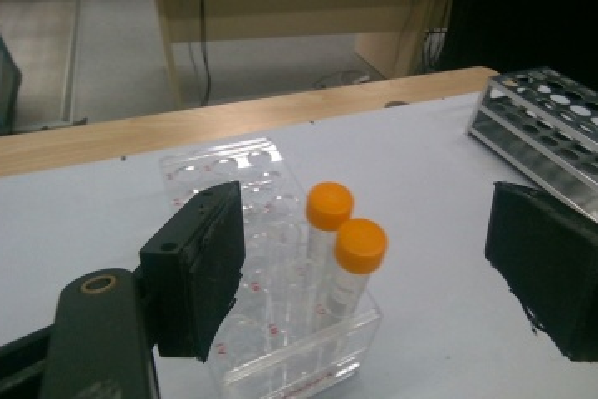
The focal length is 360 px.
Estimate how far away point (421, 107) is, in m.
0.473
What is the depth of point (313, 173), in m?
0.353
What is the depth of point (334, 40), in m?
2.418
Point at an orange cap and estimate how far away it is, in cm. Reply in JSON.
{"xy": [361, 238], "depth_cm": 14.3}
